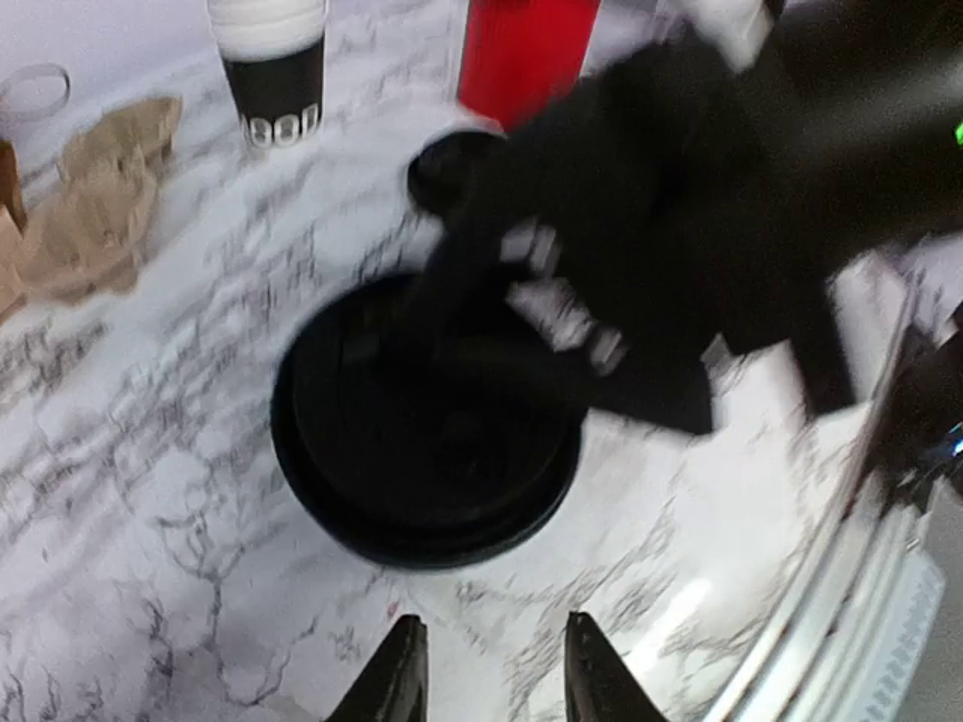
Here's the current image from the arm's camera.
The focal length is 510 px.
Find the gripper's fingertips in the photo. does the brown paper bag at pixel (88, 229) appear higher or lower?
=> higher
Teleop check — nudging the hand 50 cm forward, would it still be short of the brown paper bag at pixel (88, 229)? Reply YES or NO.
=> NO
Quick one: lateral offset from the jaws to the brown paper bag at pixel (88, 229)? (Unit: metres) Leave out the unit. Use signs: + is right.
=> -0.287
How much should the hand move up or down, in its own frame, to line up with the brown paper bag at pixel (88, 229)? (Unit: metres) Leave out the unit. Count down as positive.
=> -0.064
